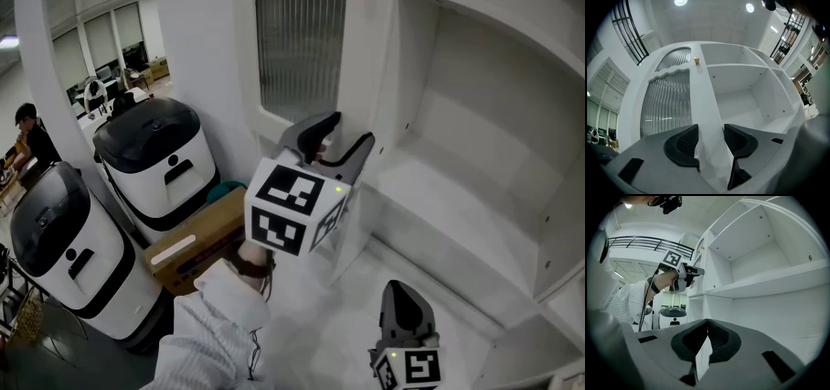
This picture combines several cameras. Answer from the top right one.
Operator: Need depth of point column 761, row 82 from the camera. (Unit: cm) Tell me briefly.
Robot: About 32.7 cm from the camera.
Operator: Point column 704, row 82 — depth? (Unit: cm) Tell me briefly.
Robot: Around 12.6 cm.
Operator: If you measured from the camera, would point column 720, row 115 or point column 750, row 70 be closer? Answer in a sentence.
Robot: Point column 750, row 70 is in front.
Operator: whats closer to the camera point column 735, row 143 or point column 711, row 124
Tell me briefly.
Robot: Point column 735, row 143, I think.
